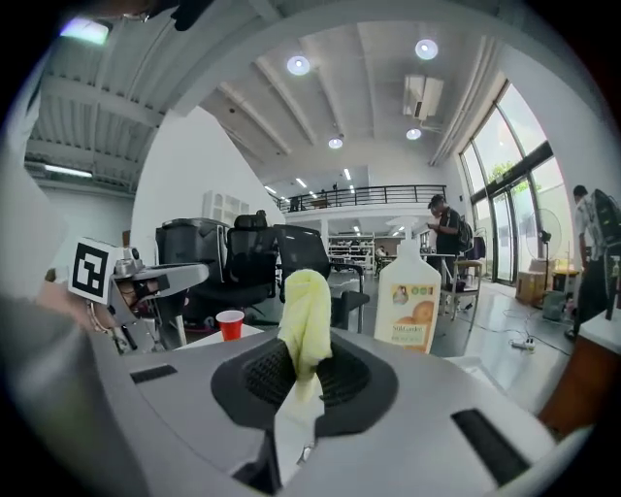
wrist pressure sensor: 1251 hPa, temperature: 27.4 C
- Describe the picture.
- A fisheye view shows a gripper holding a yellow cloth in a bright, high-ceilinged workspace with office chairs, a bottle and people in the background.
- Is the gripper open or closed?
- Closed on a yellow cloth
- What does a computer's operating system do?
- It manages the computer's hardware and lets other programs run.
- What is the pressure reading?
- 1251 hPa
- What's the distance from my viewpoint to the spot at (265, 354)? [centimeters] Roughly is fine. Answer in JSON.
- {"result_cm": 6}
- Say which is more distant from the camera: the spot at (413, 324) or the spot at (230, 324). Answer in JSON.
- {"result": "spot at (230, 324)"}
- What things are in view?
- A yellow cloth, a red cup, a bottle with an orange label, black office chairs, a black-and-white marker, people and large windows are in view.
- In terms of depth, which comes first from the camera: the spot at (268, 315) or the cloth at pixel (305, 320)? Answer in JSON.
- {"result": "cloth at pixel (305, 320)"}
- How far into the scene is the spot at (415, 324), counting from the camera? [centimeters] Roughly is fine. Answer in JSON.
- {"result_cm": 18}
